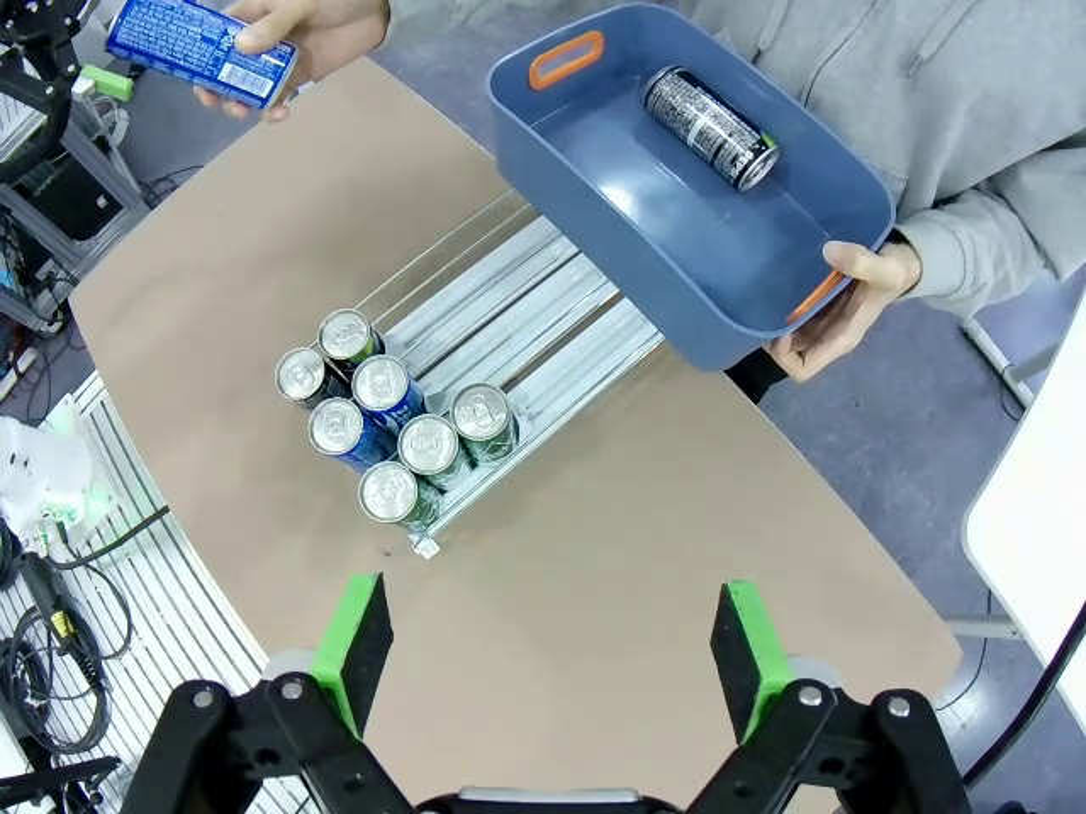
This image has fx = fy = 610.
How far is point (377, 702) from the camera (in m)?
0.590
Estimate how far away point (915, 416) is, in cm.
160.7
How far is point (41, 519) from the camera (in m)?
0.696
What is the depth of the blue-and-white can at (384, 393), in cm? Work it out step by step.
Real size ≈ 4.9 cm
Edges: (364, 410), (408, 375)
Apparent size = √((408 - 364)² + (410 - 375)²) = 56 px
Depth = focal length · real size / apparent size = 610 · 4.9 / 56 = 53.4 cm
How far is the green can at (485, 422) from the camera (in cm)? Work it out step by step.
Real size ≈ 4.7 cm
Edges: (461, 435), (511, 410)
Apparent size = √((511 - 461)² + (435 - 410)²) = 56 px
Depth = focal length · real size / apparent size = 610 · 4.7 / 56 = 51.2 cm
